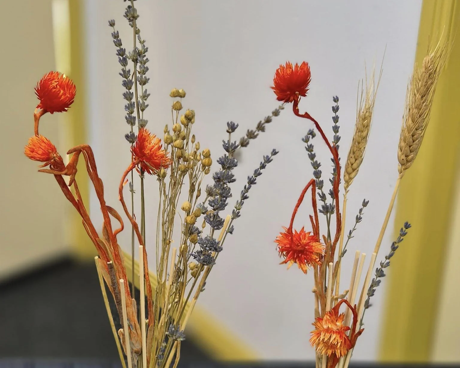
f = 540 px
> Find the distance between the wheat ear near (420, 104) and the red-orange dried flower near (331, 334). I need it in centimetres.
Taking depth into account, the wheat ear near (420, 104) and the red-orange dried flower near (331, 334) are 14.7 centimeters apart.
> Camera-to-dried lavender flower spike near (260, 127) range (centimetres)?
The distance from the camera to the dried lavender flower spike near (260, 127) comes out to 36.1 centimeters.
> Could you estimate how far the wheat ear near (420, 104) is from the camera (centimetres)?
The wheat ear near (420, 104) is at a depth of 31.5 centimeters.
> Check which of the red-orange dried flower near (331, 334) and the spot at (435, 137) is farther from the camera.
Between the spot at (435, 137) and the red-orange dried flower near (331, 334), the one that lies farther from the camera is the spot at (435, 137).
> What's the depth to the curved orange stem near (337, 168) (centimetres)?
The scene depth at the curved orange stem near (337, 168) is 33.5 centimeters.
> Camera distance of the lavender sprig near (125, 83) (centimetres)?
The distance from the camera to the lavender sprig near (125, 83) comes out to 33.7 centimeters.
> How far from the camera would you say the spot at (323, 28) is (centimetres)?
The distance from the camera to the spot at (323, 28) is 47.3 centimeters.
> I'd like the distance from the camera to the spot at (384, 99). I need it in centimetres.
The spot at (384, 99) appears at a camera distance of 47.3 centimeters.
